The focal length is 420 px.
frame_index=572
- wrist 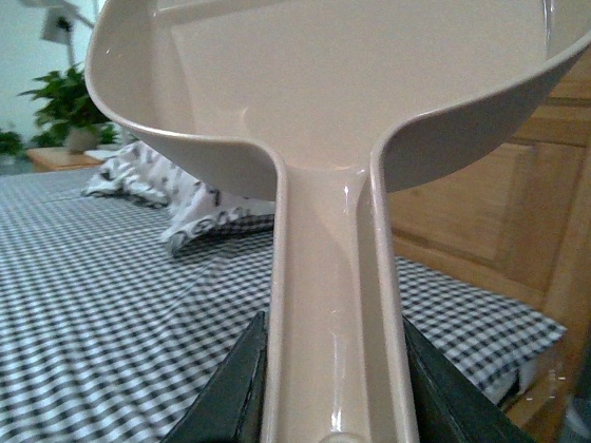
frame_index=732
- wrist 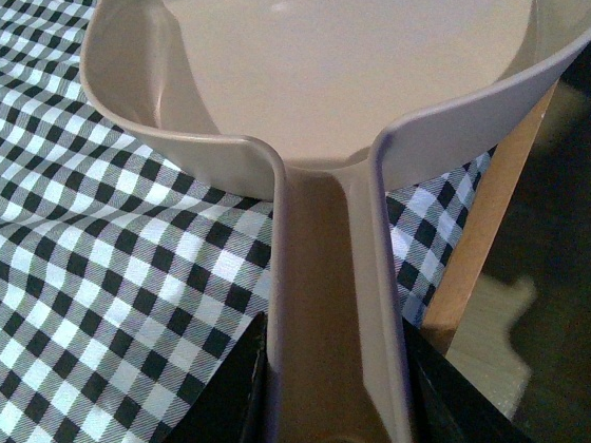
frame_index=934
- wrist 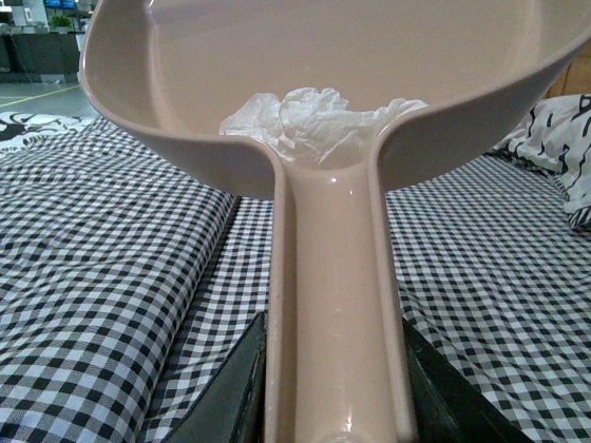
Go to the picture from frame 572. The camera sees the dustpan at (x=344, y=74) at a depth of 21.0 cm.
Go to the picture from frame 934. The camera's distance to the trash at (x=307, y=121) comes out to 17.4 cm.
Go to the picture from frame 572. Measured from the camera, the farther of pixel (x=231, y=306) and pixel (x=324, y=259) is pixel (x=231, y=306).
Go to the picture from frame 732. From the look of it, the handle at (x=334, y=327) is 9.8 cm from the camera.
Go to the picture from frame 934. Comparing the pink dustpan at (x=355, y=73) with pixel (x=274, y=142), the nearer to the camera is pixel (x=274, y=142).
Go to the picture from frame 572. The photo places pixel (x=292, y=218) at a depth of 11.0 cm.
